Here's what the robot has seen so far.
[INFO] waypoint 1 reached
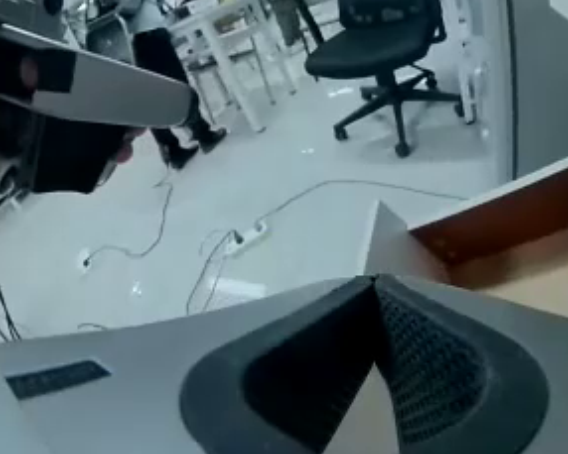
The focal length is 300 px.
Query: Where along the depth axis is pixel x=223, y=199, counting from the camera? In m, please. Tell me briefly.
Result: 1.46 m.
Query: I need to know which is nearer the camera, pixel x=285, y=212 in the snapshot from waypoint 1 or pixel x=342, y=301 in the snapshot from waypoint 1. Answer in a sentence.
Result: The closer one is pixel x=342, y=301 in the snapshot from waypoint 1.
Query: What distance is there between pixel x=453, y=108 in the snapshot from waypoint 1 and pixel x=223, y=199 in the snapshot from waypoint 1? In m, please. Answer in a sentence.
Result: I get 1.17 m.
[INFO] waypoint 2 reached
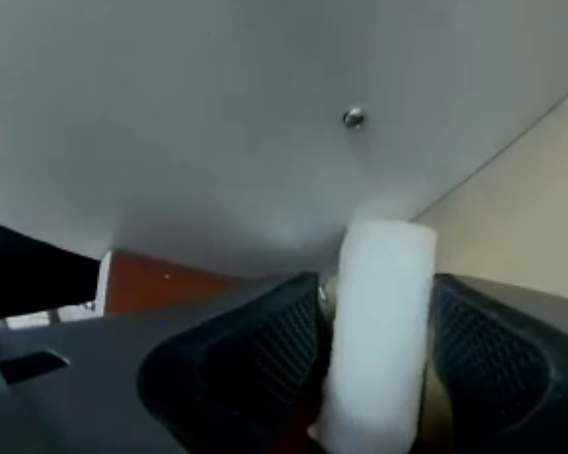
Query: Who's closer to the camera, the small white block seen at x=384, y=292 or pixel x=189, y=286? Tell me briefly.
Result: Going with the small white block seen at x=384, y=292.
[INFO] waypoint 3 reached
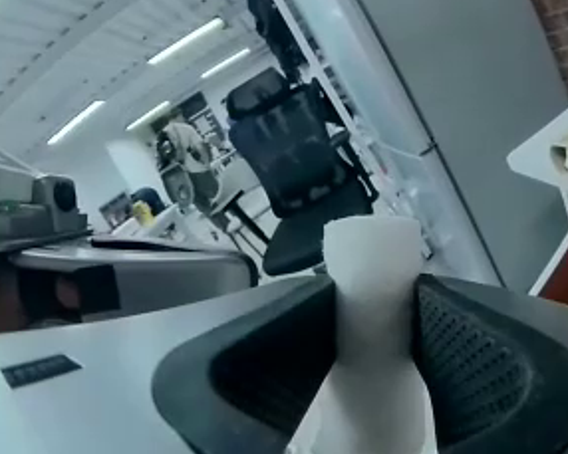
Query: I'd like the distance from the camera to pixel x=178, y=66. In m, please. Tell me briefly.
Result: Roughly 4.06 m.
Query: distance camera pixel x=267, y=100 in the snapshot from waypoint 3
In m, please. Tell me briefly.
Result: Roughly 1.45 m.
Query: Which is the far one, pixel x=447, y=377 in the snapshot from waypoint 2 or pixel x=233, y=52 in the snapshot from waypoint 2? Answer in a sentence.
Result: I think pixel x=447, y=377 in the snapshot from waypoint 2.
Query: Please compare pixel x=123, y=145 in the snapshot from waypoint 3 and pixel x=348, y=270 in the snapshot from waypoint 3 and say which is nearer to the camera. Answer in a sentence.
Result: The closer one is pixel x=348, y=270 in the snapshot from waypoint 3.
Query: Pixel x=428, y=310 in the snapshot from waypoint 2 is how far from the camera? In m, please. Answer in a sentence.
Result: It's roughly 0.10 m from the lens.
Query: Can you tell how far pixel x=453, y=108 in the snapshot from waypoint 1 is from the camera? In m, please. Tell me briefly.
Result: Maybe 1.17 m.
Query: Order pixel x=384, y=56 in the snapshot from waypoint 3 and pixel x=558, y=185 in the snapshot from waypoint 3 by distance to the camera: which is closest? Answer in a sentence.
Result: It's pixel x=558, y=185 in the snapshot from waypoint 3.
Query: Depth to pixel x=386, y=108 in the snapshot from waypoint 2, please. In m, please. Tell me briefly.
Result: Roughly 0.07 m.
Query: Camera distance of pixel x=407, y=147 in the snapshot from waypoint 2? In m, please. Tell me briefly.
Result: About 0.09 m.
